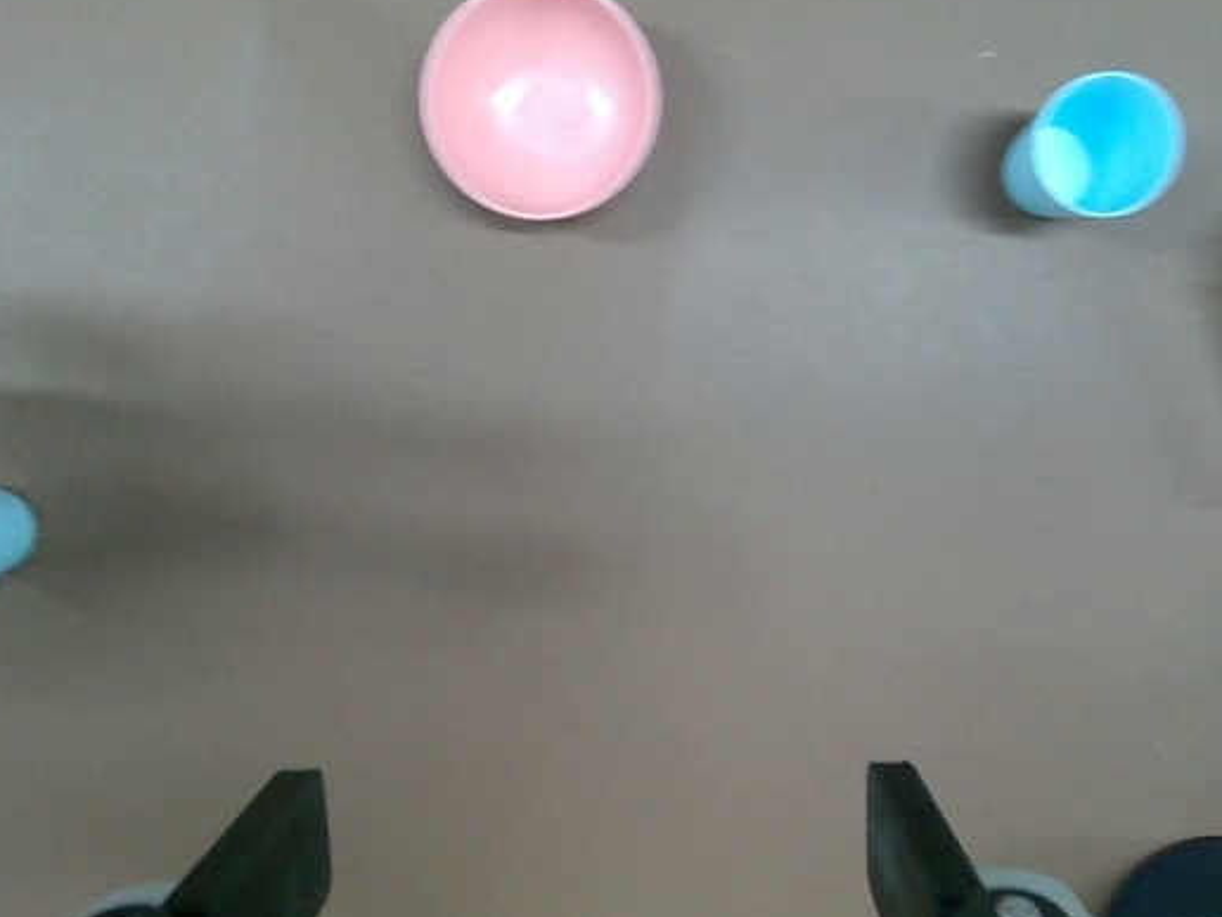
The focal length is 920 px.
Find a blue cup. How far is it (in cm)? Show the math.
Location: (1100, 152)
Edge pixels: (1094, 74), (1094, 216)
Size in the image = 216 - 74 = 142 px
Real size ~ 7.9 cm
Depth = focal length * real size / size in the image = 920 * 7.9 / 142 = 51.2 cm
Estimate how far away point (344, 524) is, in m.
0.609
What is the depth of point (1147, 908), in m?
0.591
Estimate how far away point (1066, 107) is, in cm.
52.9
